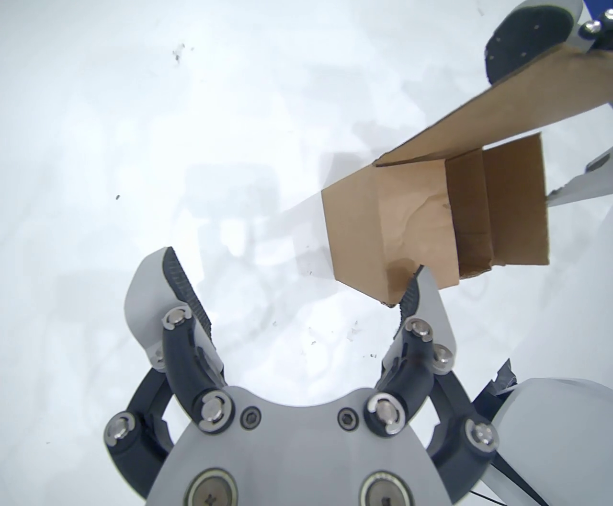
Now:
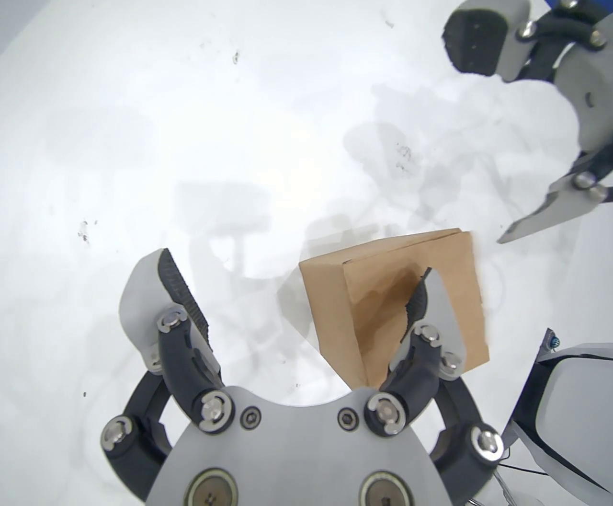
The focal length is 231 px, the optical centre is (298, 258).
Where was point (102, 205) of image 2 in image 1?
[203, 37]
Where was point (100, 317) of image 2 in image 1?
[163, 131]
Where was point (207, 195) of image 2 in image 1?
[295, 69]
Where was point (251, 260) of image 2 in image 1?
[311, 141]
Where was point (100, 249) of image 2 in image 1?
[187, 72]
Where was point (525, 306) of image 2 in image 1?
[519, 299]
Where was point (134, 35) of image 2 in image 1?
out of view
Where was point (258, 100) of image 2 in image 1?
[362, 15]
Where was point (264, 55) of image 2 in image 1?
out of view
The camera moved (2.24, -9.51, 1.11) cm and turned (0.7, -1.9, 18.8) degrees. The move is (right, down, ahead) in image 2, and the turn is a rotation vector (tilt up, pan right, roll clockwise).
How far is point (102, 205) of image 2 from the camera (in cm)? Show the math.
Match in image 1: (203, 37)
Lens distortion: too large to triangulate
Estimated depth ≈ 15.4 cm
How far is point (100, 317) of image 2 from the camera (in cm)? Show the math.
Match in image 1: (163, 131)
Lens distortion: too large to triangulate
Estimated depth ≈ 15.3 cm
